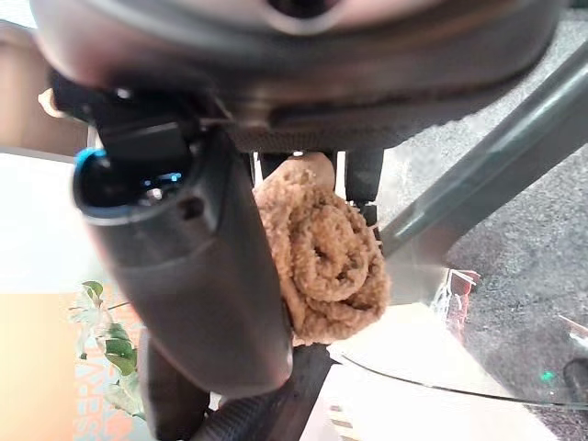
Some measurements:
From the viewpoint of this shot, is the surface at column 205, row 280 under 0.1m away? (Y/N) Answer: Y.
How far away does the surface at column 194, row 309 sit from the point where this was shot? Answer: ~0.070m.
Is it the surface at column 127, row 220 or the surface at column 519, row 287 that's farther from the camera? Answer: The surface at column 519, row 287.
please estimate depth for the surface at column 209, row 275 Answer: ~0.066m.
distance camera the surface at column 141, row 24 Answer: ~0.045m.
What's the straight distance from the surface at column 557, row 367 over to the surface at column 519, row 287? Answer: ~0.150m.
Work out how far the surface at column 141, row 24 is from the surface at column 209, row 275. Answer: ~0.049m.
